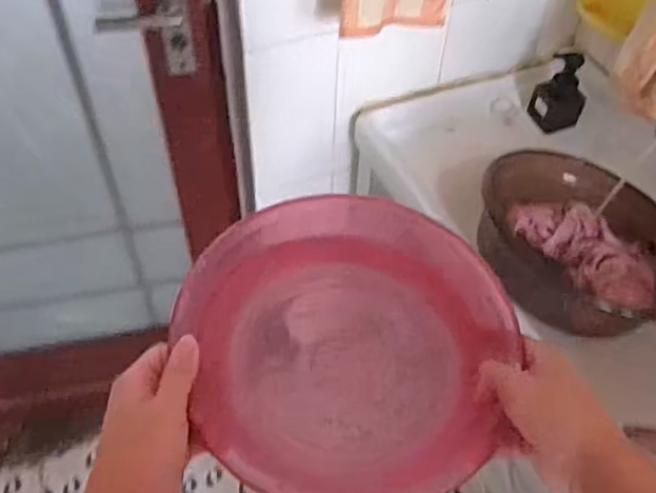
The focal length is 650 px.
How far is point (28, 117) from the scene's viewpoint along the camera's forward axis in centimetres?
91.9

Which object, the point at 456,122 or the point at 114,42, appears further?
the point at 456,122

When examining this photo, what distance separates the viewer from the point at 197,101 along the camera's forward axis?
97.7 cm

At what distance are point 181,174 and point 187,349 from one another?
621 mm

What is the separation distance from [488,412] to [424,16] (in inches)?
23.43

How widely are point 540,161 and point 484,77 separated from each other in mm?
211

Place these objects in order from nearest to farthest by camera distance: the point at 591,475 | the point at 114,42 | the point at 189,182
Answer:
the point at 591,475 < the point at 114,42 < the point at 189,182

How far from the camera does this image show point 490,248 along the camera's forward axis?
896 mm

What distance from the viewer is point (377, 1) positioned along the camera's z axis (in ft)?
2.732

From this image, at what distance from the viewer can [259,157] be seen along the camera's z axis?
3.473 feet

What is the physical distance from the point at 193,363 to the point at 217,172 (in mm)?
681

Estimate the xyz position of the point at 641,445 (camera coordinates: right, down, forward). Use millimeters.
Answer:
(378, 239, 781)

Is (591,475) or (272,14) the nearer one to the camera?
(591,475)

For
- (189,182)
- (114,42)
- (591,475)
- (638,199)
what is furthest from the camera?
(189,182)

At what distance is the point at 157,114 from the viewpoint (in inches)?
36.52

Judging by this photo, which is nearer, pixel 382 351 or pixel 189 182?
pixel 382 351

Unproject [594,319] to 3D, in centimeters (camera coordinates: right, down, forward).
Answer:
(35.8, 9.8, 86.8)

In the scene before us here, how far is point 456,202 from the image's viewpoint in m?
1.123

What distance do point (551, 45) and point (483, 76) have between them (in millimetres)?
160

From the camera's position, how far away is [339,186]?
116.0 cm

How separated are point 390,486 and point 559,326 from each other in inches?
21.01

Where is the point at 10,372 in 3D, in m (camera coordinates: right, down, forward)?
(-0.685, 0.271, 1.391)

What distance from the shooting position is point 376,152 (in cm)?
101.1
